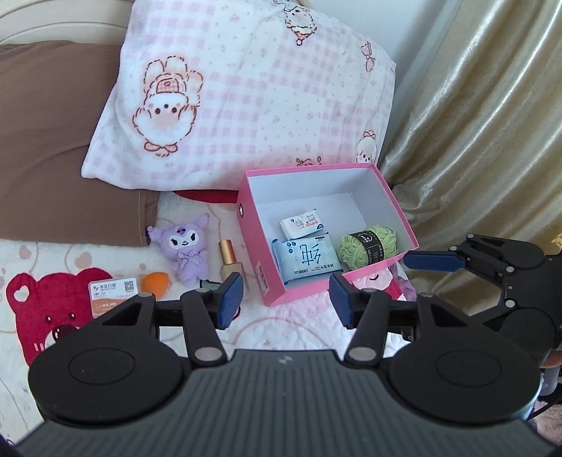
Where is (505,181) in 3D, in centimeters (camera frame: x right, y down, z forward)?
(59.2, -9.2, 50.5)

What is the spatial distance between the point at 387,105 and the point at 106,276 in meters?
0.721

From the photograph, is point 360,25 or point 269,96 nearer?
point 269,96

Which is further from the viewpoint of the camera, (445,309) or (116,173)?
(116,173)

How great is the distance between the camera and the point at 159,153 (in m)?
0.343

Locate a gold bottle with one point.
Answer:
(230, 267)

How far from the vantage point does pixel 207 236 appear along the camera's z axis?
1.476 feet

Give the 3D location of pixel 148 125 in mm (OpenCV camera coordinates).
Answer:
(-191, -128, 319)

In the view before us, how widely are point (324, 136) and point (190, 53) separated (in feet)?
1.034

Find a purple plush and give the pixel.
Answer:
(187,247)

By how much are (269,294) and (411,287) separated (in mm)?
337

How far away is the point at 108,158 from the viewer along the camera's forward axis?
328 millimetres

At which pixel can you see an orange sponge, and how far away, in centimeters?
(155,281), 35.6 centimeters

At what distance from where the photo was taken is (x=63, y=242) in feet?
1.102

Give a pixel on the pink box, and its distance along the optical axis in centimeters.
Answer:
(261, 277), 40.4 centimeters

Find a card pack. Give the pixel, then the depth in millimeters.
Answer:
[110, 293], 319 millimeters

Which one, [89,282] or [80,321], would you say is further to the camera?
[89,282]

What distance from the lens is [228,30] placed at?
324mm

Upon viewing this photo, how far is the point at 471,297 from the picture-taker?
616 mm

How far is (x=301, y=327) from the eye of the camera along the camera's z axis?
0.413 m

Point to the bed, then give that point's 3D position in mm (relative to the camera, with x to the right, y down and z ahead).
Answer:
(294, 316), at (19, 169, 421)

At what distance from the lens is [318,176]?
50.4 cm

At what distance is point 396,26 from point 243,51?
1.850 feet
